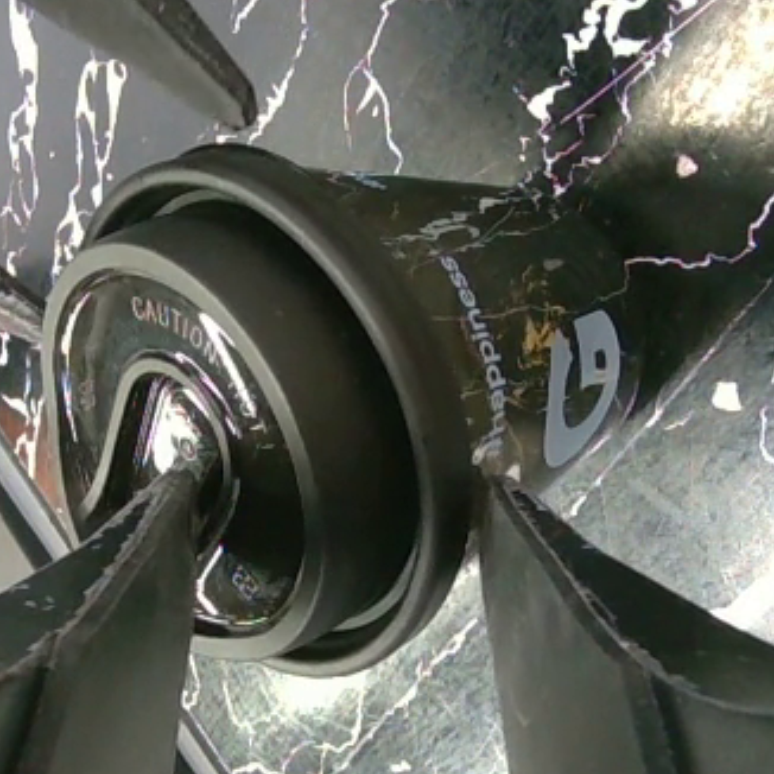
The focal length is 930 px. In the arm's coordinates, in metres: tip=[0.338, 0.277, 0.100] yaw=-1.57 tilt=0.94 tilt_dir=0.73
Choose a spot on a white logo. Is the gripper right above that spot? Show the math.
White logo: pixel (566, 440)
Where the gripper would land: (340, 494)
Offset right in the image ≈ 0.014 m
Offset up in the image ≈ 0.001 m
Image right, in the arm's axes = (cos(yaw), sin(yaw)) = (cos(-1.57), sin(-1.57)) = (0.001, -1.000)
Image up, in the arm's axes = (-sin(yaw), cos(yaw)) = (1.000, 0.001)
Move = offset right · image right + offset up · image up = 0.014 · (0.001, -1.000) + 0.001 · (1.000, 0.001) = (0.001, -0.014) m
Goal = tip + move = (0.338, 0.277) + (0.001, -0.014) = (0.339, 0.263) m
Length of the move = √(0.001² + (-0.014)²) = 0.014 m
Lined up (within 0.02 m)? 0.014 < 0.02, so yes
